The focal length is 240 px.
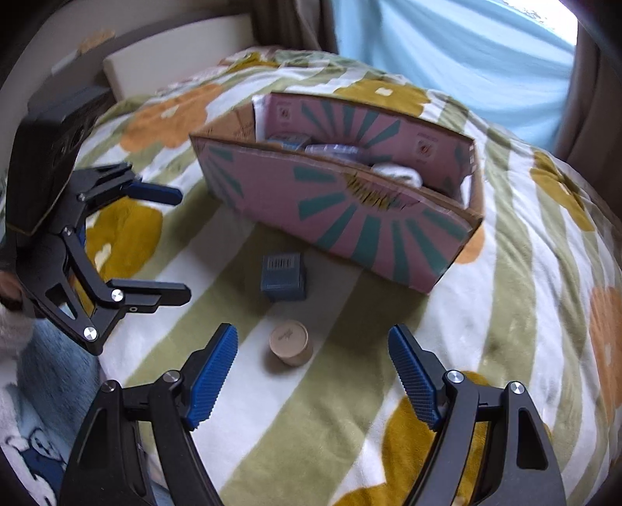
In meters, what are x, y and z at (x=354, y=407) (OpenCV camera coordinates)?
(0.036, 0.114, 0.167)

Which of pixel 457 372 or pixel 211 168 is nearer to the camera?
pixel 457 372

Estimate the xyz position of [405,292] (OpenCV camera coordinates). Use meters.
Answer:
(0.092, 0.025, 0.217)

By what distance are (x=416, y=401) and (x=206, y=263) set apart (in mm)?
240

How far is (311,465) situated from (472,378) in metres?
0.155

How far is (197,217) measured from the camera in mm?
285

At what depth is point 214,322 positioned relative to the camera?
0.215 metres

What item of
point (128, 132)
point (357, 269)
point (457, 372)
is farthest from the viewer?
point (128, 132)

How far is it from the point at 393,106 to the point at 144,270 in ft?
1.889

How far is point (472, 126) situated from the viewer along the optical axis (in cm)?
44.6

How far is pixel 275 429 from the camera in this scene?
16.1cm

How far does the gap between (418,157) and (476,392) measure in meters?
0.292

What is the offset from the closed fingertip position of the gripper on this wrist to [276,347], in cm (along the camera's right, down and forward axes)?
(-2.7, 2.9, 5.5)

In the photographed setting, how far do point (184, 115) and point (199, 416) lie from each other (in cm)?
60.6

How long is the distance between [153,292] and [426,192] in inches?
7.44

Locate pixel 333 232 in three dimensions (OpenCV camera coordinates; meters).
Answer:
(0.022, -0.030, 0.214)

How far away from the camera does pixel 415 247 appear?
170 mm

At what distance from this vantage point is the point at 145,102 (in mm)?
447

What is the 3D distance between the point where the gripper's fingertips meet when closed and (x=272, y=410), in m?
0.098

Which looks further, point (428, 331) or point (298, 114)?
point (298, 114)

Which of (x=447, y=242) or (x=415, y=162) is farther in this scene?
(x=415, y=162)

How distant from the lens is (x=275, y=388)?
18.2cm

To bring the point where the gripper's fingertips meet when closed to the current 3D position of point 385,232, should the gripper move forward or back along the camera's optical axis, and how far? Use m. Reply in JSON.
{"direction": "forward", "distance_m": 0.050}

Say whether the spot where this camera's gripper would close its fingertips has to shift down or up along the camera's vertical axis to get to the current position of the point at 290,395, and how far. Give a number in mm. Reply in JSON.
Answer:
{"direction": "down", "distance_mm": 71}

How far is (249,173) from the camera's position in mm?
222

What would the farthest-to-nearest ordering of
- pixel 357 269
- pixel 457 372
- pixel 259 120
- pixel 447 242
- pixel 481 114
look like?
pixel 481 114 → pixel 259 120 → pixel 357 269 → pixel 447 242 → pixel 457 372

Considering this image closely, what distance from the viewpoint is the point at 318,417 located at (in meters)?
0.165
